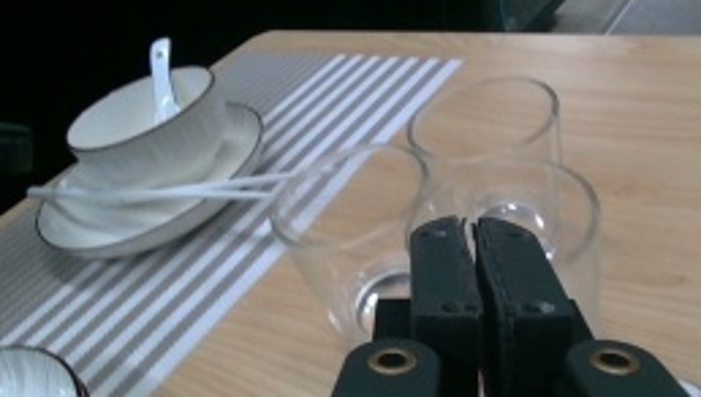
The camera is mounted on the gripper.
The z-distance from the camera to the point at (387, 47) is 59.3 centimeters.
The z-distance from the camera to the point at (20, 213) is 56.2 centimeters.
The z-distance from the camera to the point at (158, 129) is 41.5 centimeters.
The z-distance from the camera to the point at (169, 382) is 33.0 centimeters.
The z-distance from the camera to the point at (164, 197) is 43.2 centimeters.
The z-distance from the camera to the point at (330, 14) is 146.6 centimeters.
